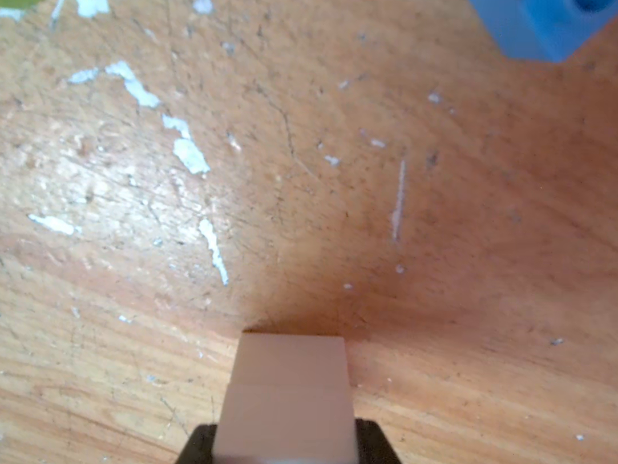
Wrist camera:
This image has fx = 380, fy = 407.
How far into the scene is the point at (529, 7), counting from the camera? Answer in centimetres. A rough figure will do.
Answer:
7cm
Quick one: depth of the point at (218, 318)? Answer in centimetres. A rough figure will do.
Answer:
11cm
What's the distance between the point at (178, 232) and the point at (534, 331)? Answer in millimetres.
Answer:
105mm
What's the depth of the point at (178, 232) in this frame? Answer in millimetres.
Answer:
104mm
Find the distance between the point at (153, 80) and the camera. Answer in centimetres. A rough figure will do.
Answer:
9cm
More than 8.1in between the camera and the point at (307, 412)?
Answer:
no
